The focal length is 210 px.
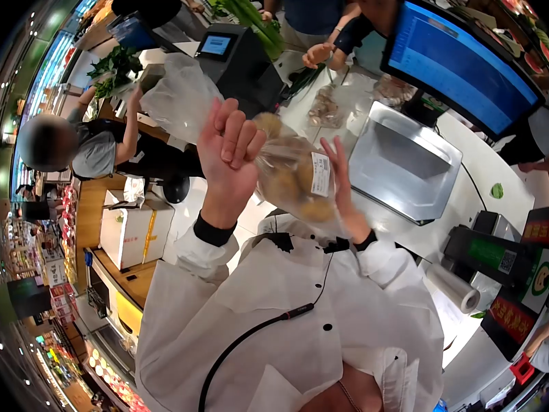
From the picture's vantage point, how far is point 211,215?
0.28 m

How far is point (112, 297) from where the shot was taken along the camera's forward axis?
1.19 meters

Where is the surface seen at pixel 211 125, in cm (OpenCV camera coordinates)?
(-7.5, -9.5, 23.0)

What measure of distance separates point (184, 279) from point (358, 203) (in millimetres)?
645

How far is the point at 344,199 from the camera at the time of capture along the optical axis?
34.0 centimetres

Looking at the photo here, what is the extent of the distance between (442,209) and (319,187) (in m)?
0.54

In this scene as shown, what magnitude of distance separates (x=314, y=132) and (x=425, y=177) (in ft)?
1.49

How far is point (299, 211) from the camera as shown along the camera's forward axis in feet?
0.98

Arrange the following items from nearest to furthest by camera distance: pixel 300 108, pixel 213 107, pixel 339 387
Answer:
pixel 339 387, pixel 213 107, pixel 300 108

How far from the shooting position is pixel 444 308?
601mm

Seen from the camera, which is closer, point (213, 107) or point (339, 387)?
point (339, 387)

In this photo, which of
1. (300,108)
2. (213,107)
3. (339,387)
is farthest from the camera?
(300,108)

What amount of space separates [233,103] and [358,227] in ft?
1.07

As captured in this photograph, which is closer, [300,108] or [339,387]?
[339,387]

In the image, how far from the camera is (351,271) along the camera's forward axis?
0.44 m

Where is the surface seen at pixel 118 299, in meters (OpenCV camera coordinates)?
(-1.183, 0.685, 1.144)

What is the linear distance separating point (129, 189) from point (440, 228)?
1989 millimetres

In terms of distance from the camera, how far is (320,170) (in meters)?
0.27

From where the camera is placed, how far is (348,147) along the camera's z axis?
744 millimetres

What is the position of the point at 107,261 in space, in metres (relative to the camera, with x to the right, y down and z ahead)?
(-1.553, 0.499, 1.449)

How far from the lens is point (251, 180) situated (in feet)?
0.85

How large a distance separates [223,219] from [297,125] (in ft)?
2.11
